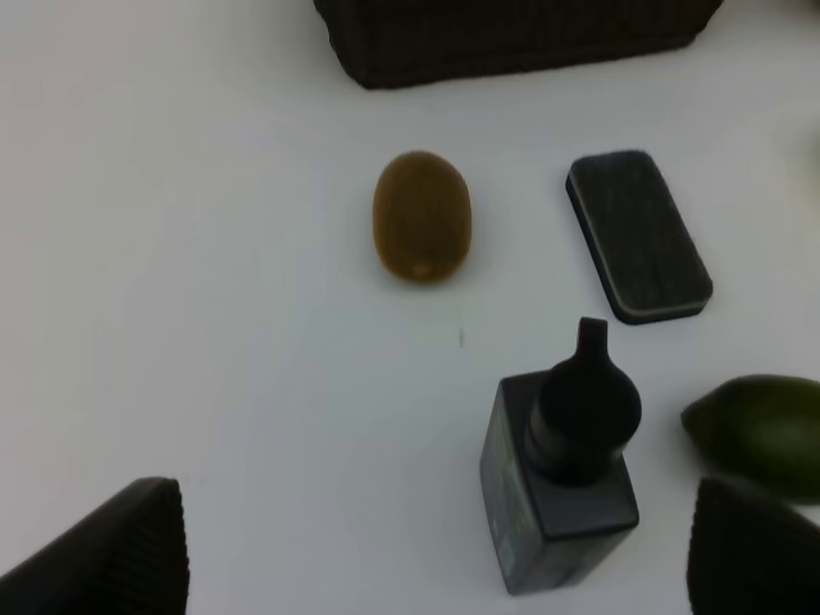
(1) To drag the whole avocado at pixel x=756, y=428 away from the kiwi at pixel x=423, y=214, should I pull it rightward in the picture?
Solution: yes
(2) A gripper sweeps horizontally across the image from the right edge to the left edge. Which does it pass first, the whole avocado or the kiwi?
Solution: the whole avocado
